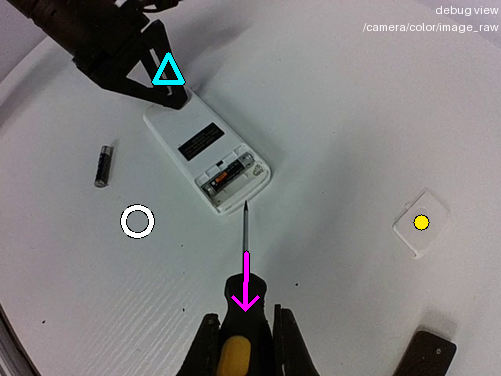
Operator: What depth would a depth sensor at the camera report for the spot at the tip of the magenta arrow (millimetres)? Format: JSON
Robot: {"value_mm": 88}
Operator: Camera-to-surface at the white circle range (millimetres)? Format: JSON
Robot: {"value_mm": 211}
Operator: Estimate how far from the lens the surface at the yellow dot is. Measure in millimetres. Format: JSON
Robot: {"value_mm": 179}
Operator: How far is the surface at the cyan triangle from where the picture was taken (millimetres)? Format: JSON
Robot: {"value_mm": 200}
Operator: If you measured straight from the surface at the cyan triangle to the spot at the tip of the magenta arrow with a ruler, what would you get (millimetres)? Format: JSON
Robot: {"value_mm": 191}
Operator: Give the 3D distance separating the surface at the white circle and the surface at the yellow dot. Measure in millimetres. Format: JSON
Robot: {"value_mm": 230}
